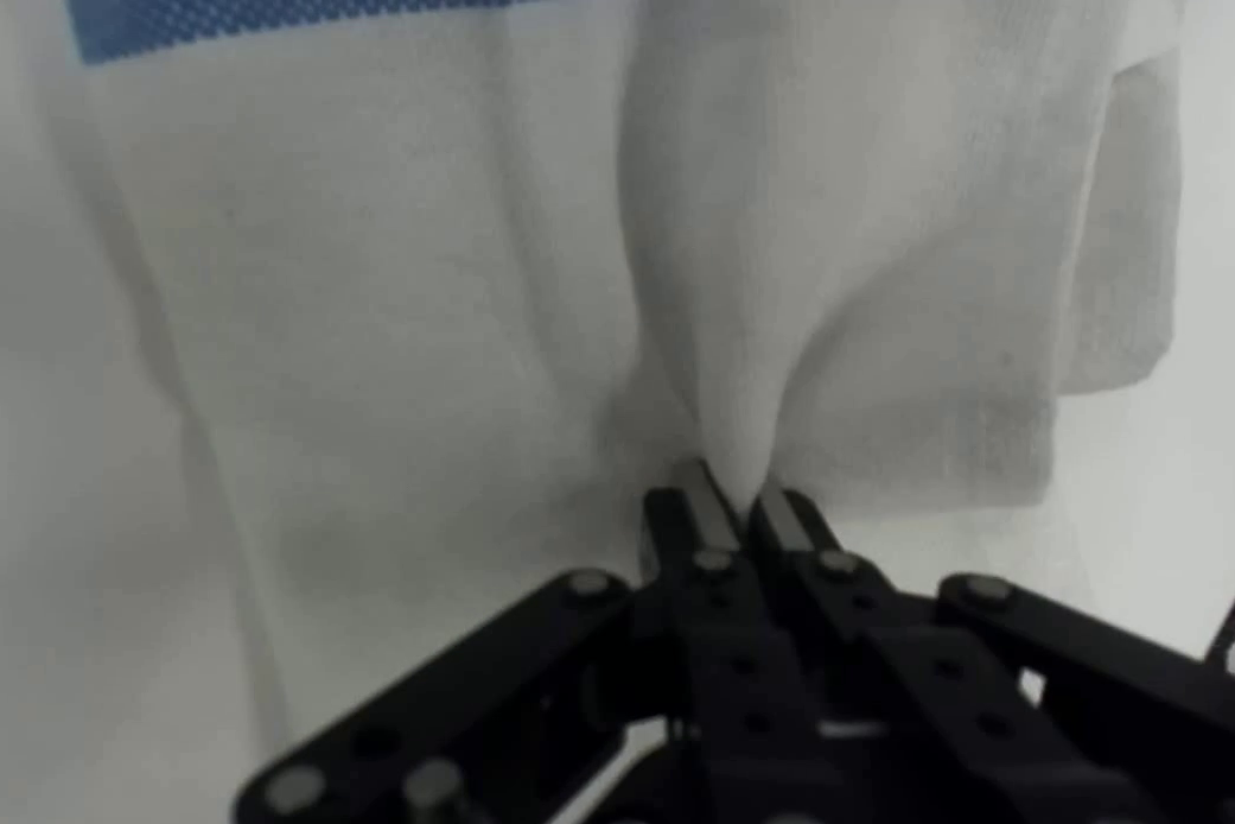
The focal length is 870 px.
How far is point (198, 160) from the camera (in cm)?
14.9
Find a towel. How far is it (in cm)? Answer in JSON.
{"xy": [572, 241], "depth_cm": 15.9}
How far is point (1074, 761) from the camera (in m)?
0.08
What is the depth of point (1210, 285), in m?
0.18
